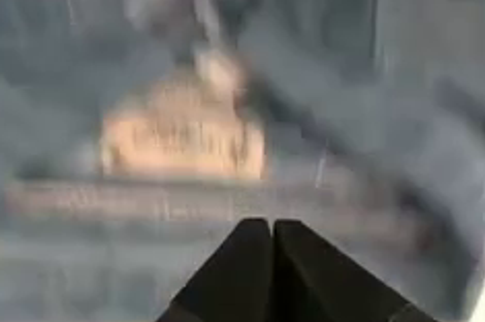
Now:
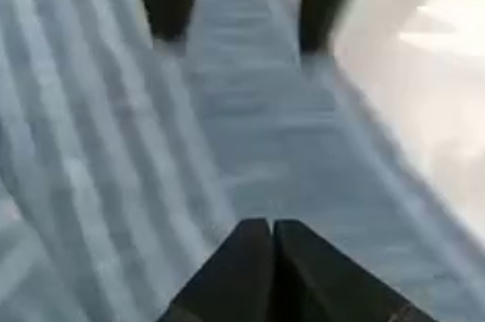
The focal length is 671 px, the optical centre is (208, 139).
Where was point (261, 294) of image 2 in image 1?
on the gripper
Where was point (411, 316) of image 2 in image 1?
on the gripper
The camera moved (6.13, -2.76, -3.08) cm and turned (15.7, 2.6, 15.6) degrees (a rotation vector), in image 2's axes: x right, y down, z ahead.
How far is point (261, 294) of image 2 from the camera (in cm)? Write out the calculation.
Same point in image 1: it moves with the camera, so can't triangulate
Depth by eye ~ 7.7 cm
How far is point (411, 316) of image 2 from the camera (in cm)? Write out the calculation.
Same point in image 1: it moves with the camera, so can't triangulate
Depth by eye ~ 7.1 cm
